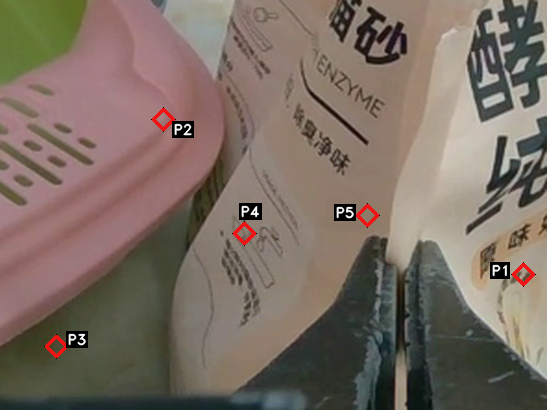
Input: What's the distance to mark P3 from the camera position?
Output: approximately 32.0 centimeters
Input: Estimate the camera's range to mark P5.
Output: approximately 15.4 centimeters
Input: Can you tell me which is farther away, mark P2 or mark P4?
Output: mark P2
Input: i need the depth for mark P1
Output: approximately 18.9 centimeters
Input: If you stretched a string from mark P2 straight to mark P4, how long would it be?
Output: approximately 10.0 centimeters
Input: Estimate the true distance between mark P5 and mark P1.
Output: approximately 5.7 centimeters
